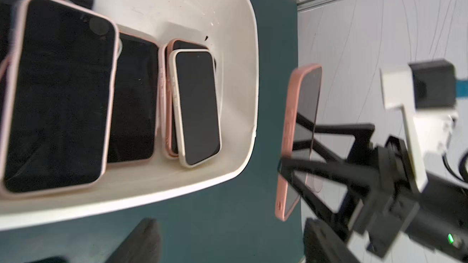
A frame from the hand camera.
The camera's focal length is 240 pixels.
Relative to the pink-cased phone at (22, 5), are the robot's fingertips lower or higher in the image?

lower

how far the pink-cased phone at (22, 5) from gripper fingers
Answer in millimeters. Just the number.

223

